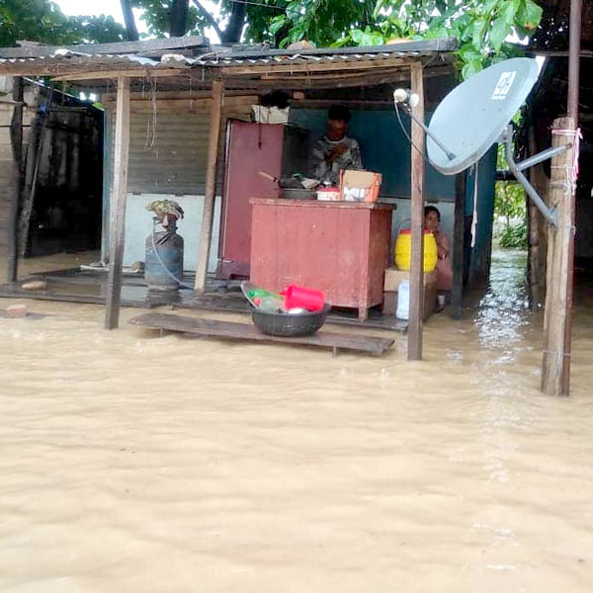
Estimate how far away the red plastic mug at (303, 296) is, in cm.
595.3
